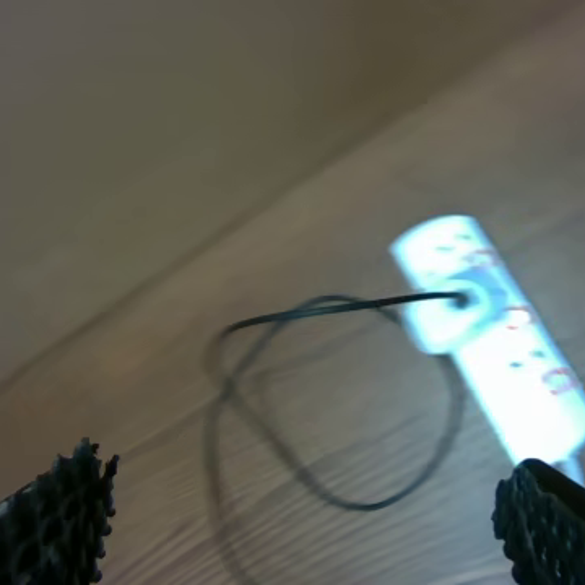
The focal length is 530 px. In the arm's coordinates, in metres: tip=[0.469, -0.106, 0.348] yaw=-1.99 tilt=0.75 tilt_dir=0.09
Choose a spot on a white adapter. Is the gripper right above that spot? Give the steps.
White adapter: at (491, 333)
Going straight down, the gripper lands at: (504, 422)
Gap right in the image ≈ -0.005 m
Gap up in the image ≈ 0.068 m
Image right, in the arm's axes = (cos(yaw), sin(yaw)) = (cos(-1.99), sin(-1.99)) = (-0.407, -0.913)
Image up, in the arm's axes = (-sin(yaw), cos(yaw)) = (0.913, -0.407)
Move = gap right × image right + gap up × image up = -0.005 × (-0.407, -0.913) + 0.068 × (0.913, -0.407) = (0.064, -0.023) m
Target = tip + move = (0.469, -0.106) + (0.064, -0.023) = (0.533, -0.129) m
Distance to move = √(0.064² + (-0.023)²) = 0.068 m
Lined up (within 0.02 m)? 0.068 ≥ 0.02, so no
